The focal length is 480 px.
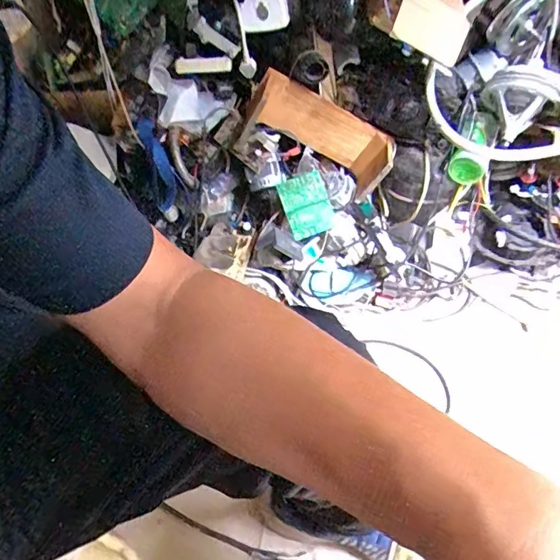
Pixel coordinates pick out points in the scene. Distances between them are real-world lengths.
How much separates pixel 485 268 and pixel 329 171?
39.3 centimetres

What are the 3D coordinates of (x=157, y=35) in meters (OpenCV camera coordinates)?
(-0.229, -0.456, 0.897)

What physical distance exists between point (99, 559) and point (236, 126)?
2.676 ft

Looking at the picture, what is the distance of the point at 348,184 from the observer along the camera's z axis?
3.387 feet

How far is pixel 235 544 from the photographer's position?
0.737m

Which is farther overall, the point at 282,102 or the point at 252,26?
the point at 282,102

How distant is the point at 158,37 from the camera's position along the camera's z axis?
897 mm

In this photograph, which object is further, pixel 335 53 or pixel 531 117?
pixel 335 53

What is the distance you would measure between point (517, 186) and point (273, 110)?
0.528m

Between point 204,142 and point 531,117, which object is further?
point 204,142

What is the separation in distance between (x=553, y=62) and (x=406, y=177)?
37.1cm

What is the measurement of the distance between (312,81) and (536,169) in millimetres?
474

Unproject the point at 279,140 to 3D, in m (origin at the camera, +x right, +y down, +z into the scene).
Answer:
(-0.001, -0.300, 1.038)

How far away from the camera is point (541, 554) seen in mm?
142

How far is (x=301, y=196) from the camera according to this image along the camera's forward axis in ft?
3.262

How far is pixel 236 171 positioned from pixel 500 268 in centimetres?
59.7

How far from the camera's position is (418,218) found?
3.411 ft

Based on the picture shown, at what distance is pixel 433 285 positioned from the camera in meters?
1.013

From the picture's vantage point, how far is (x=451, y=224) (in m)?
1.022

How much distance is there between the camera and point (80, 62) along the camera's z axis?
889 mm

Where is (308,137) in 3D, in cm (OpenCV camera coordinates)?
(6.2, -30.8, 104.0)
